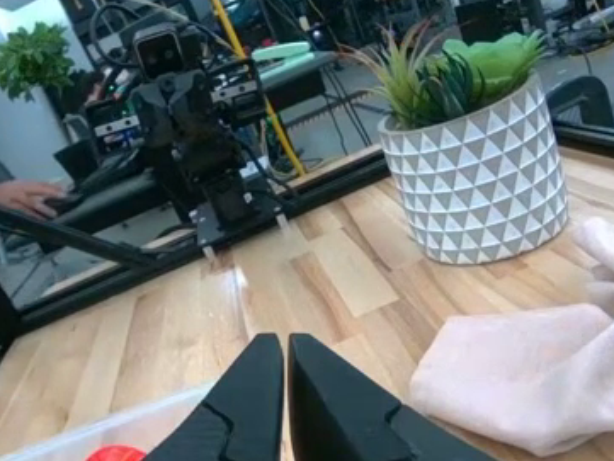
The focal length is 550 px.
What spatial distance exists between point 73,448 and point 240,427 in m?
0.442

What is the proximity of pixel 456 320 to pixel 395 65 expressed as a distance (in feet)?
0.701

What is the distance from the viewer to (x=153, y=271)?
0.750m

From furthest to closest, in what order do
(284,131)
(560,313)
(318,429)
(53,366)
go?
(284,131), (53,366), (560,313), (318,429)

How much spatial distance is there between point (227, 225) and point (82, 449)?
383mm

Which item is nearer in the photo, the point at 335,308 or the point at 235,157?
the point at 335,308

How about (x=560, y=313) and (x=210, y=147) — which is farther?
(x=210, y=147)

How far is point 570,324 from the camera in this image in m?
0.330

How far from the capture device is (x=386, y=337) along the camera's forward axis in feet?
1.423

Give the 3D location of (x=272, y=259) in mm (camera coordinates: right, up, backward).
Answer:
(-42, -35, -657)

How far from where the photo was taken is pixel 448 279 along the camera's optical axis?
0.480 m

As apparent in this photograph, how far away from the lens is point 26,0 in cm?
390.7

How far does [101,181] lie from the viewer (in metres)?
1.222

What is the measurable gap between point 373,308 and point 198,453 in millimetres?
428

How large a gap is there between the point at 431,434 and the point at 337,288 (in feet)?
1.537

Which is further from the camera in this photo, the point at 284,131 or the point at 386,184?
the point at 284,131

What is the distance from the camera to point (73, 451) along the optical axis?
42.9cm

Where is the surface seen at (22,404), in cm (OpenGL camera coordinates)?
(-29.6, -18.0, -53.7)

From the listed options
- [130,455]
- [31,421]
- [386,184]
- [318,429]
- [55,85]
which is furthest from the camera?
[55,85]

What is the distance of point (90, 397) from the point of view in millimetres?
505

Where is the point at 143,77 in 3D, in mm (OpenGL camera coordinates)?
(-173, 161, -577)

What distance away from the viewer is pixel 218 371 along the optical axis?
471 millimetres

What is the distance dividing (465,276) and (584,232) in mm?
110
